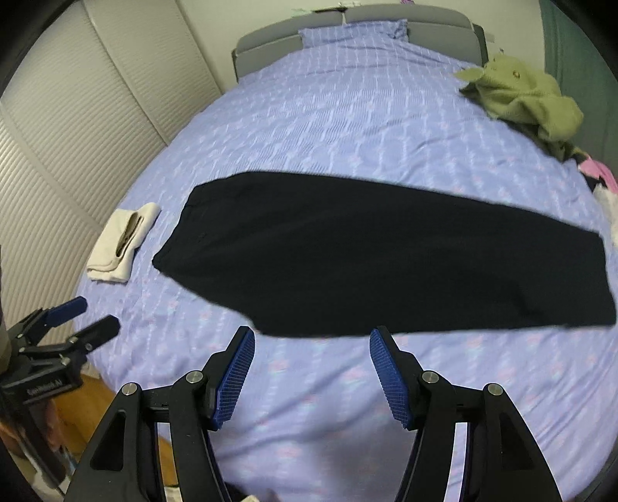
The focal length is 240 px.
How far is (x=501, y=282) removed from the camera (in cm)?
24.6

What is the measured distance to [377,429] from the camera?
0.736ft

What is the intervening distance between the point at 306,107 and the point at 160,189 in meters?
0.533

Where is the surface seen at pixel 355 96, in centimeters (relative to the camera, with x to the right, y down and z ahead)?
(13.7, -52.6, 59.4)

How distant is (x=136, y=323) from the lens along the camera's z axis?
1.294 ft

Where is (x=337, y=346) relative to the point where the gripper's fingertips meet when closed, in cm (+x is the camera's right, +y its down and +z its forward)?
(3.2, 6.5, 15.7)

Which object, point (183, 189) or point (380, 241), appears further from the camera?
point (183, 189)

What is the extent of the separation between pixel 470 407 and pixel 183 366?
392 mm

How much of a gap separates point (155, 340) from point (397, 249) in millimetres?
444

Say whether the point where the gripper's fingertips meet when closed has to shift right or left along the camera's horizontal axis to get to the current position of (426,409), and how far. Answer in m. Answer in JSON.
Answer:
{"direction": "right", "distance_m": 0.036}

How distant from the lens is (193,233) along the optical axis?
1.401 feet

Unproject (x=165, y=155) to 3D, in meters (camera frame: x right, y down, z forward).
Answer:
(-0.654, -0.494, 0.827)

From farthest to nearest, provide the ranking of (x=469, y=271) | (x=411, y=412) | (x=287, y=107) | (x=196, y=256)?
(x=287, y=107) → (x=196, y=256) → (x=469, y=271) → (x=411, y=412)

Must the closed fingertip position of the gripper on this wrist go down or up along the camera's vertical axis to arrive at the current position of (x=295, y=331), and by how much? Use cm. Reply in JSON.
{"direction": "down", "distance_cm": 5.0}

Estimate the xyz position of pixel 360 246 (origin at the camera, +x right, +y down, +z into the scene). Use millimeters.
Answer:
(67, -27, 319)

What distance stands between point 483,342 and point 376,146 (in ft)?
1.371

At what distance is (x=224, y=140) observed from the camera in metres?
0.660

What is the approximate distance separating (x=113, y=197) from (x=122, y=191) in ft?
0.257

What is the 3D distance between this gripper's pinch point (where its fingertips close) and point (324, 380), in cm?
17.8

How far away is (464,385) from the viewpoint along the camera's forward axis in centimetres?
21.0

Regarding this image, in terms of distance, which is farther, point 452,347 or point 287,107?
point 287,107

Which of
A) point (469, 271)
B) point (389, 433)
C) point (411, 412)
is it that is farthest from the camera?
point (469, 271)

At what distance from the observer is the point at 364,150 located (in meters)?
0.445

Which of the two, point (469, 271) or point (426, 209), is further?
point (426, 209)

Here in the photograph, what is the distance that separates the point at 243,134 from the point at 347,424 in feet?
2.523

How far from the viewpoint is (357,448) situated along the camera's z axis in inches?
8.59

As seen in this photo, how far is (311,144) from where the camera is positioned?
1.634ft
